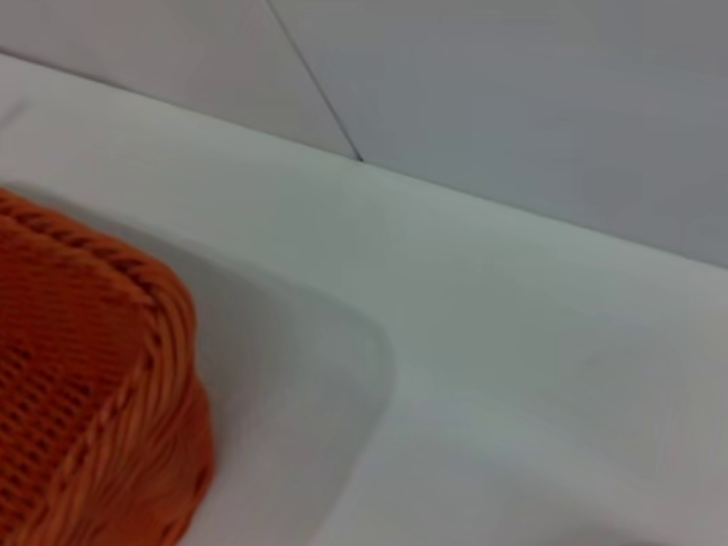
how far is it the table near column 520, row 348 to the spot at column 489, row 538
Answer:
Around 9.7 cm.
Estimate the distance from the camera to the spot at column 689, row 482.
Answer:
The depth is 36.4 cm.
How far back from the lens is the table near column 520, row 348?
Answer:
Roughly 41.9 cm from the viewpoint.
Please determine whether the spot at column 393, row 400 is closer to the camera than the spot at column 302, row 230.
Answer:
Yes.
distance the spot at column 393, row 400 and the spot at column 689, row 482
Answer:
That's roughly 14.7 cm.
What distance is the spot at column 489, row 538 from the camera at?
Answer:
About 37.4 cm from the camera.
Find the distance between the spot at column 384, row 145 and the camera.
Answer:
The camera is 47.5 cm from the spot at column 384, row 145.
